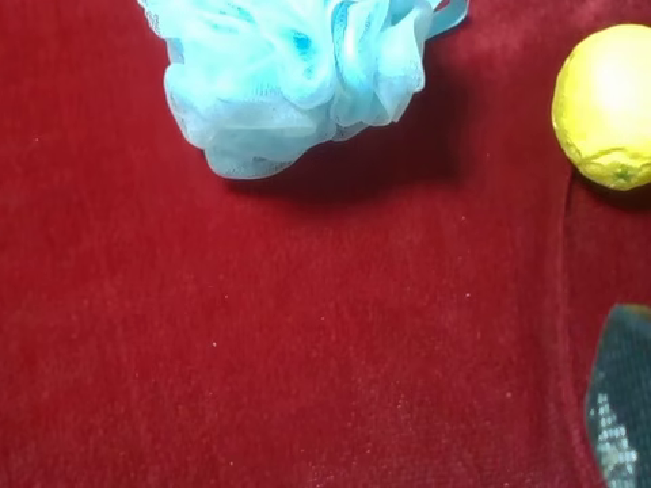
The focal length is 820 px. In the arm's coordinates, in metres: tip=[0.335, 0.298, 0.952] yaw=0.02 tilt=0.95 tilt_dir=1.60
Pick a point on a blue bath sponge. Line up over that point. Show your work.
Blue bath sponge: at (293, 21)
Going straight down, the gripper lands: below the picture
Offset right in the picture ≈ 0.025 m
Offset up in the picture ≈ 0.187 m
Picture right, in the arm's axes = (cos(yaw), sin(yaw)) = (cos(0.02), sin(0.02)) = (1.000, 0.020)
Picture up, in the arm's axes = (-sin(yaw), cos(yaw)) = (-0.020, 1.000)
Move = offset right * picture right + offset up * picture up = 0.025 * (1.000, 0.020) + 0.187 * (-0.020, 1.000) = (0.021, 0.188) m
New position = tip + move = (0.335, 0.298) + (0.021, 0.188) = (0.356, 0.486) m
Distance to move = sqrt(0.021^2 + 0.188^2) = 0.189 m
Lined up before moving (within 0.02 m)? 0.189 >= 0.02, so no
